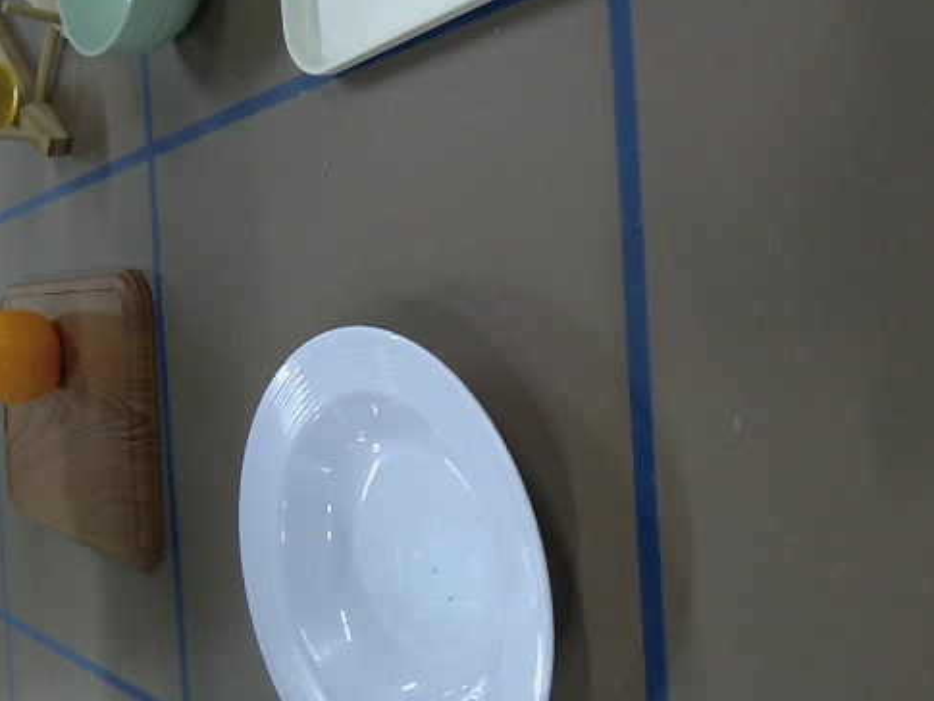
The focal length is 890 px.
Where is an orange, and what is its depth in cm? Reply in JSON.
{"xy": [14, 343], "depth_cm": 68.4}
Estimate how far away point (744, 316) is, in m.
0.301
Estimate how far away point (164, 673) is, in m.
0.642
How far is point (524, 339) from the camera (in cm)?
37.3
